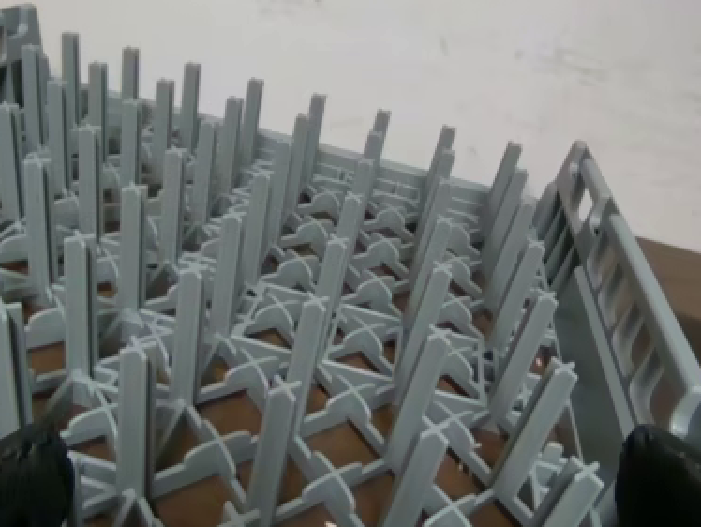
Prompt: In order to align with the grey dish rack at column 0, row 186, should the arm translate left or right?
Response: left

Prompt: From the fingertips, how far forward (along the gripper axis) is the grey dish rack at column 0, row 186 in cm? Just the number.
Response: 31.2

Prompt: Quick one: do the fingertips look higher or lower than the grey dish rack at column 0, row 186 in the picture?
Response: lower

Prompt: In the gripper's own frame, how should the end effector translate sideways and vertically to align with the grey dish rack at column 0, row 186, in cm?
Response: 22.6 left, then 7.2 down

